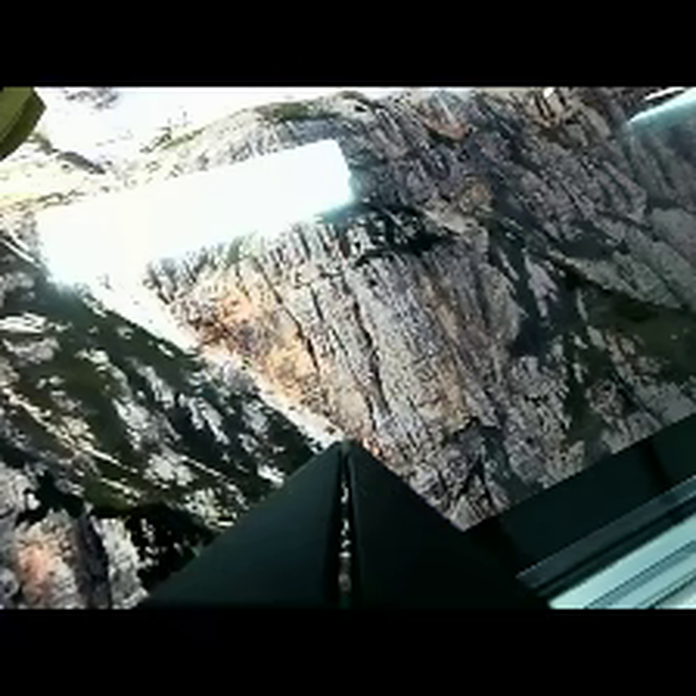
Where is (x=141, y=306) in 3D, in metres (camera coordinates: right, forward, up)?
(-0.097, 0.392, 0.027)

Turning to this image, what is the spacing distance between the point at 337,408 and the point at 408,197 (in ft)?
0.46

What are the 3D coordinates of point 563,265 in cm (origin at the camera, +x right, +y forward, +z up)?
(14.5, 45.2, 5.6)

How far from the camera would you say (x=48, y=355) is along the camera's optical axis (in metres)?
0.38

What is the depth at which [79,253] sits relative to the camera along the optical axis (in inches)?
15.48

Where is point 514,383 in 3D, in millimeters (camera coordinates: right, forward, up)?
(106, 419, -15)

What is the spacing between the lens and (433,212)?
44.6 centimetres

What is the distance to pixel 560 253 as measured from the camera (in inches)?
17.88

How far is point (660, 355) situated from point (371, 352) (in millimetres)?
178

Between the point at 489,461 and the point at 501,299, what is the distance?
0.319 ft

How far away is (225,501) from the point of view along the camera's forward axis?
1.222ft

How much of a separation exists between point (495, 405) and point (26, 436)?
0.24 metres

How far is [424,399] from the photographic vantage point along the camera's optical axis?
1.334ft

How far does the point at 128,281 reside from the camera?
395 millimetres

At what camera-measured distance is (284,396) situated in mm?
393

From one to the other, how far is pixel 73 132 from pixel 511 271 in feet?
0.86

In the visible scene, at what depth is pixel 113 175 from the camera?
410mm

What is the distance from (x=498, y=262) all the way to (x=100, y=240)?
0.23 m
